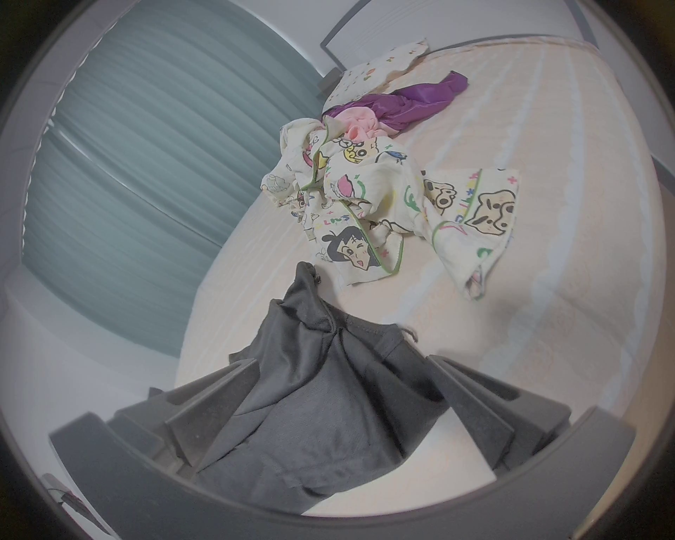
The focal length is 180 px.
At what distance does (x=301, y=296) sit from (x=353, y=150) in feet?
0.553

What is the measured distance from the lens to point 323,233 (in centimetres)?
16.4

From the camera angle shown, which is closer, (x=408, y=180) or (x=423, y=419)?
(x=423, y=419)

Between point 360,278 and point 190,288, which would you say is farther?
point 190,288

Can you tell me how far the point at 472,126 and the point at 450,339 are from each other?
26.3 centimetres

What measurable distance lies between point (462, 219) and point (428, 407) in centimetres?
14.1

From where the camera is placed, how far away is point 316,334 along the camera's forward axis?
6.18 inches

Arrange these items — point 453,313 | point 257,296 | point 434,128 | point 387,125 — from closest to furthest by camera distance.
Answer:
point 453,313 < point 434,128 < point 387,125 < point 257,296

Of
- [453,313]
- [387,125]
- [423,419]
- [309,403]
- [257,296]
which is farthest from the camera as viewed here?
[257,296]

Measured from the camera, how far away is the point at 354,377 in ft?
0.387

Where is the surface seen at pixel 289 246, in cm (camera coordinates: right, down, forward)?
(-8.9, -4.5, 33.4)

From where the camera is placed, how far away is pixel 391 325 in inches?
5.24

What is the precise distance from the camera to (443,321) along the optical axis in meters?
0.111

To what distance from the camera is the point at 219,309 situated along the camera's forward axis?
0.475 meters

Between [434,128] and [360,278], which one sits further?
[434,128]

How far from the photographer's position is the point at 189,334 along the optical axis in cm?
73.5

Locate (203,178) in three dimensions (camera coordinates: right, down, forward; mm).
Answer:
(-1039, -720, 1128)

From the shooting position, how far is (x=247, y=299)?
1.170 feet

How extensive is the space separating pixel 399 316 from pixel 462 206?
11.1 centimetres

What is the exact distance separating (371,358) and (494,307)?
0.292 feet

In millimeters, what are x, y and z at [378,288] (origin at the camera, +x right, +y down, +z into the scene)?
(37, 16, 162)

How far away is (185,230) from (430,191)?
1.752 metres

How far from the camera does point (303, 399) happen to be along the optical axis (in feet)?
0.444
